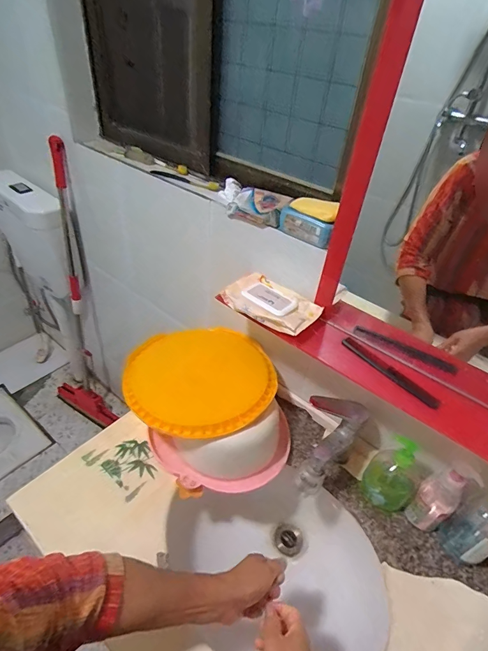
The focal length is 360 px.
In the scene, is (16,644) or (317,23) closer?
(16,644)

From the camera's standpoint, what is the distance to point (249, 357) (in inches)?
30.71

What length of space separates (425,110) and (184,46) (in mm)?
1382

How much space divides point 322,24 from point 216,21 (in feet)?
0.712

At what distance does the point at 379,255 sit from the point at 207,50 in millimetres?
1774

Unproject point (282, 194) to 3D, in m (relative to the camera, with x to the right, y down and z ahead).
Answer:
(0.075, -0.253, 0.701)

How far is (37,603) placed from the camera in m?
0.334

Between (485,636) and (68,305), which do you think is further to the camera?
(68,305)

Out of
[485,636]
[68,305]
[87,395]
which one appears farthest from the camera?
[87,395]

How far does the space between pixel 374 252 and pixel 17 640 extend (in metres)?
2.269

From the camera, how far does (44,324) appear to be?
6.258 ft

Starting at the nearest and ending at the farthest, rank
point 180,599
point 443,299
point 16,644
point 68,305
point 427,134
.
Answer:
point 16,644, point 180,599, point 443,299, point 68,305, point 427,134

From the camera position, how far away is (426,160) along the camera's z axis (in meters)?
1.811

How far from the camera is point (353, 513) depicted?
0.672m

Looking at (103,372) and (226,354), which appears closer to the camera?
(226,354)

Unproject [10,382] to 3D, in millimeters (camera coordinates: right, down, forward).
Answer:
(-1110, 273, 1724)

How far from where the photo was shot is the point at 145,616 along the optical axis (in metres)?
0.423

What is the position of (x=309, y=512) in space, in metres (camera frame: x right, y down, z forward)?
(0.145, 0.412, 0.803)

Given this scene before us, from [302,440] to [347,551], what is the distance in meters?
0.226

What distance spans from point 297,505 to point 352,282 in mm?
1760

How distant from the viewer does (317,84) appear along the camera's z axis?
60.4cm

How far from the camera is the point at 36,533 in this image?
1.927 feet

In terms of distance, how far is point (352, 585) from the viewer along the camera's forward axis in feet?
2.221
